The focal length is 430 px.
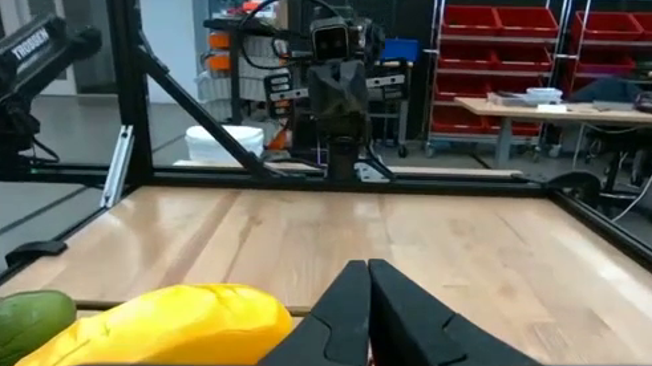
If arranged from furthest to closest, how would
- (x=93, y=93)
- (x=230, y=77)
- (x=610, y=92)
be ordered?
(x=93, y=93)
(x=610, y=92)
(x=230, y=77)

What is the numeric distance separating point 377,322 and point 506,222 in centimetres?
60.9

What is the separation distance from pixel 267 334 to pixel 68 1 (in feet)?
18.98

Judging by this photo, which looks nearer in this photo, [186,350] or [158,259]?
[186,350]

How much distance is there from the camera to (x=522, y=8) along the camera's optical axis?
13.211ft

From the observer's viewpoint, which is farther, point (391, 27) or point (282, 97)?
point (391, 27)

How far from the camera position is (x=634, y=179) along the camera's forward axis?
3218 millimetres

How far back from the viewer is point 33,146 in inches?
31.14

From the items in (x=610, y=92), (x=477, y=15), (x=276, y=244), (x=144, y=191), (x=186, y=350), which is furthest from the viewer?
(x=477, y=15)

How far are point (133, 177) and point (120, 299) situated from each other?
14.54 inches

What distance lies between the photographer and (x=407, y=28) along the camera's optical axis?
13.578 ft

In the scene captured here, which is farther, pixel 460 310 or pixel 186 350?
pixel 460 310

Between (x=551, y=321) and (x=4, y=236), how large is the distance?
9.295ft

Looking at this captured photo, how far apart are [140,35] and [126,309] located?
0.66m

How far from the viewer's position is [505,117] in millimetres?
2573

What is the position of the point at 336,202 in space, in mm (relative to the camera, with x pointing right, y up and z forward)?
(17, -32, 699)

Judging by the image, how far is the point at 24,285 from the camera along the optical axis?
43.5cm

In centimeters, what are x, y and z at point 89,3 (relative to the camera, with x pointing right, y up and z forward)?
(-262.6, 199.5, 479.2)

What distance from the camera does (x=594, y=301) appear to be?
43.3cm

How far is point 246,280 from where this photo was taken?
0.46 meters

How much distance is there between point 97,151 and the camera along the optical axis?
3.64 metres

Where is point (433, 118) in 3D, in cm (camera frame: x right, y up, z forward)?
(104.9, 62.5, 422.4)

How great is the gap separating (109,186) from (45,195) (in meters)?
2.92
